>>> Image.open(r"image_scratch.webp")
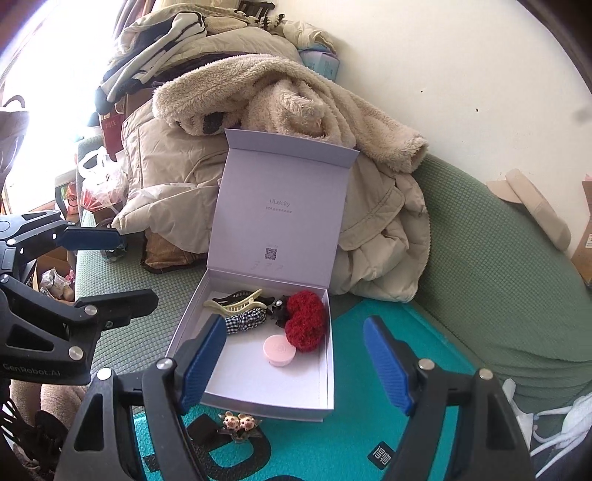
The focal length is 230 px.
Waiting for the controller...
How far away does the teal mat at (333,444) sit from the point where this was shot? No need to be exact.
23 cm

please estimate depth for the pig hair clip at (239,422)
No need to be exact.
22 cm

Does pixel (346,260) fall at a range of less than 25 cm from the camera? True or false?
False

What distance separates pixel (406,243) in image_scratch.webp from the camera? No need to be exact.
45 cm

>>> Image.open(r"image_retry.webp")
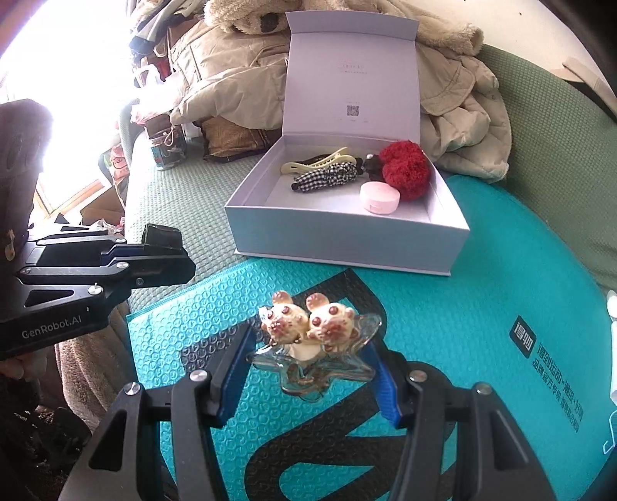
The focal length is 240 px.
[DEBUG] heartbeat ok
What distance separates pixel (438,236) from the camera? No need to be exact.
18 cm

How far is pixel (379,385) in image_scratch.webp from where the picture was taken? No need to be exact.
32 cm

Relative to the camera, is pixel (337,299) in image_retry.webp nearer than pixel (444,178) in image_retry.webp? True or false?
True

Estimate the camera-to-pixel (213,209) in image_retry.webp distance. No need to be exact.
30 cm

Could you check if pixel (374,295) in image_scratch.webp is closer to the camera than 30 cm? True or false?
False

